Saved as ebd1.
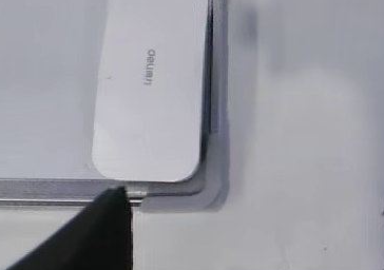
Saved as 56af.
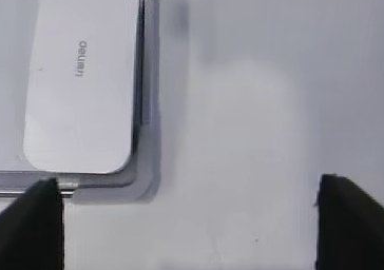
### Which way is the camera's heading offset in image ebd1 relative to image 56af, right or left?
Left.

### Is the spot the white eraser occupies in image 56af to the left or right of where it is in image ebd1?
Left.

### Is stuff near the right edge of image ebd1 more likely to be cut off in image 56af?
No.

